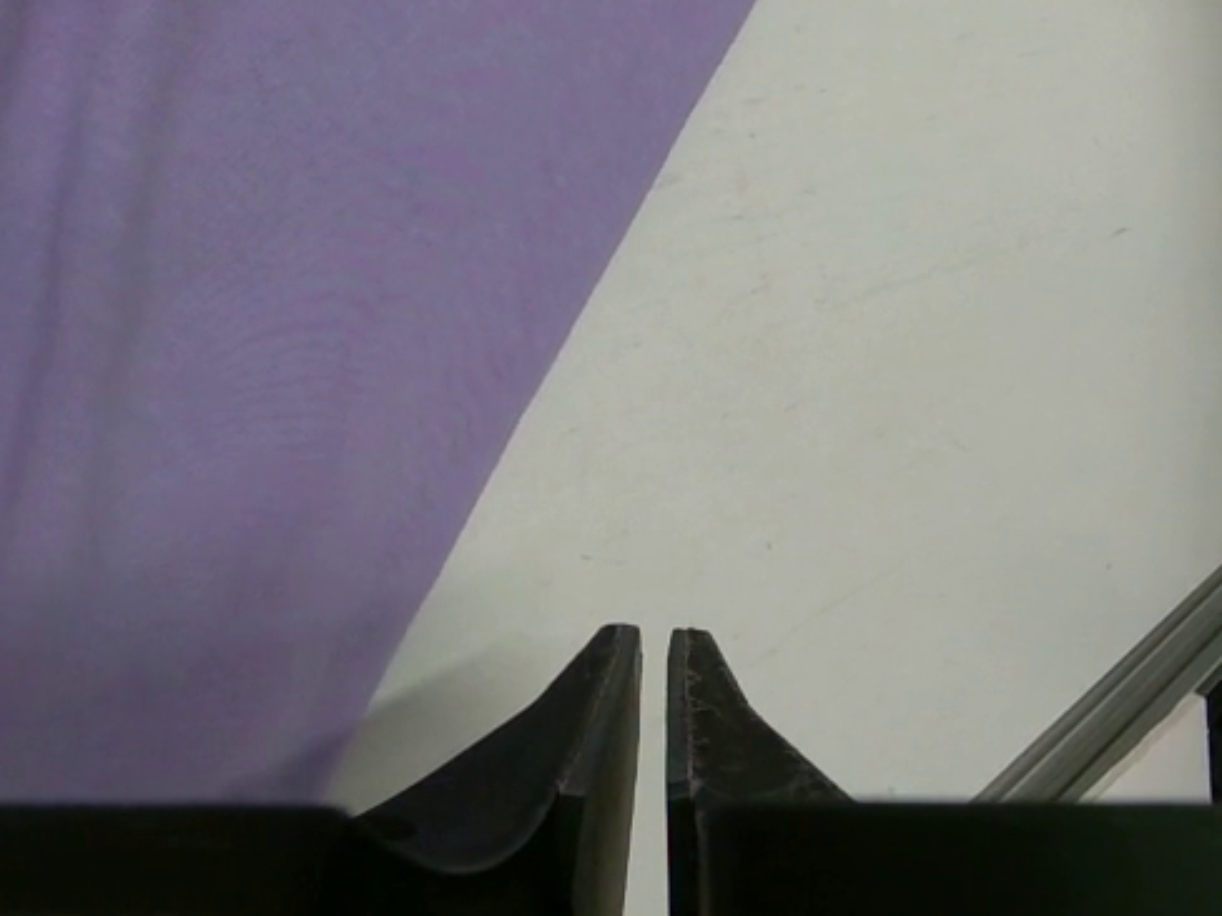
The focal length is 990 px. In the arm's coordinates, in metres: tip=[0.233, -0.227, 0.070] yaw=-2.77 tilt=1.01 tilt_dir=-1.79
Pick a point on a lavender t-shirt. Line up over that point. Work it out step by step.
Lavender t-shirt: at (232, 304)
Where the gripper would land: (463, 600)
Error right in the picture ≈ -0.041 m
Error up in the picture ≈ 0.055 m
Picture right, in the arm's axes = (cos(yaw), sin(yaw)) = (cos(-2.77), sin(-2.77)) = (-0.932, -0.363)
Picture up, in the arm's axes = (-sin(yaw), cos(yaw)) = (0.363, -0.932)
Move = error right × picture right + error up × picture up = -0.041 × (-0.932, -0.363) + 0.055 × (0.363, -0.932) = (0.058, -0.036) m
Target = tip + move = (0.233, -0.227) + (0.058, -0.036) = (0.291, -0.263) m
Distance to move = √(0.058² + (-0.036)²) = 0.068 m
Lined up to begin with (within 0.02 m)? 0.068 ≥ 0.02, so no
